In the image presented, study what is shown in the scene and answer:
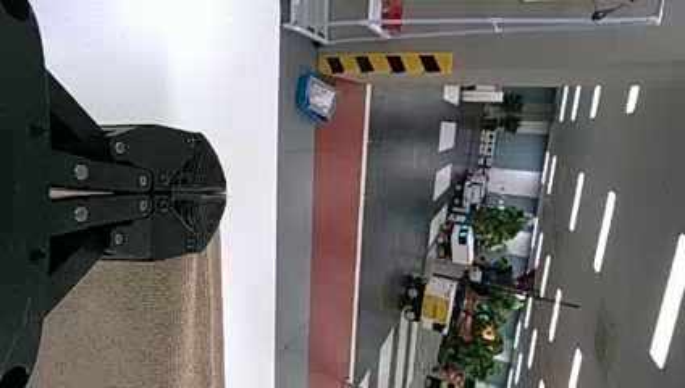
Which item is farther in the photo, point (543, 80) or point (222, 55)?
point (543, 80)

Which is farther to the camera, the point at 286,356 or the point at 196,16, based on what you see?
the point at 286,356

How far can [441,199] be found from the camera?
7542mm

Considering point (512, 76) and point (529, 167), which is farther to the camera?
point (529, 167)

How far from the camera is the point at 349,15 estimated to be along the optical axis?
1.976 meters

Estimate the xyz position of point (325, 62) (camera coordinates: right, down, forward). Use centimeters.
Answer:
(-10.4, -79.0, 211.9)

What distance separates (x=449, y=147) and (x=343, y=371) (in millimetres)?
5687

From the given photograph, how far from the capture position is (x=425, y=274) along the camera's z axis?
6.734 meters

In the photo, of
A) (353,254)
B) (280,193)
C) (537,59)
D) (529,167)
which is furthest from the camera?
(529,167)

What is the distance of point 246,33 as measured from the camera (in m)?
0.435

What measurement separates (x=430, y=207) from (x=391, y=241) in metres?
2.408

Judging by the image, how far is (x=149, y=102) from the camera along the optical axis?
1.104 feet

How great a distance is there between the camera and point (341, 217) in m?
2.827

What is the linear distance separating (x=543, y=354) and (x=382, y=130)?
772.2 cm

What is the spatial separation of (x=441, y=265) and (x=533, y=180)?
31.573 feet

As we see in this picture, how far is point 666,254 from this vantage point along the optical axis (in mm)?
3421

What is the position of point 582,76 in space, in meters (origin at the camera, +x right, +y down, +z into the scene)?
(1.294, -0.625, 1.870)

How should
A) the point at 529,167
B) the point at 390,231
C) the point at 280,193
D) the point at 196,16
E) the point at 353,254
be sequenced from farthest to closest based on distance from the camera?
the point at 529,167 > the point at 390,231 > the point at 353,254 > the point at 280,193 > the point at 196,16

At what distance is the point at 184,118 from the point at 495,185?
15.935 m

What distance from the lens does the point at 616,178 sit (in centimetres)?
521.2

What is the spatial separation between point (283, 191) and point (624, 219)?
488.6 cm

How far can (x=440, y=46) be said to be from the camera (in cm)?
180.5

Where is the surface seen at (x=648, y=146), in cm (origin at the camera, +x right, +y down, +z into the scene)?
(371.7, -56.2, 420.7)
